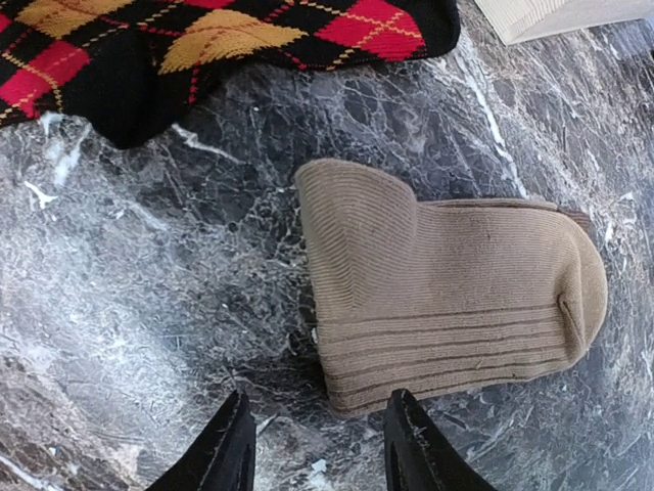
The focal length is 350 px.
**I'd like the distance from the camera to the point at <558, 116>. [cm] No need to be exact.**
I'd say 16 centimetres.

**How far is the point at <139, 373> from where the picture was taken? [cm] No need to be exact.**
About 11 centimetres.

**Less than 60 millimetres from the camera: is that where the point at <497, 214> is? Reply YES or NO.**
NO

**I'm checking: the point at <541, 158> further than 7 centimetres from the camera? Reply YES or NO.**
YES

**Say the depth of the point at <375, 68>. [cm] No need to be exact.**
14 centimetres or so.

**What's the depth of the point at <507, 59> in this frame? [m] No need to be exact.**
Its depth is about 0.15 metres.

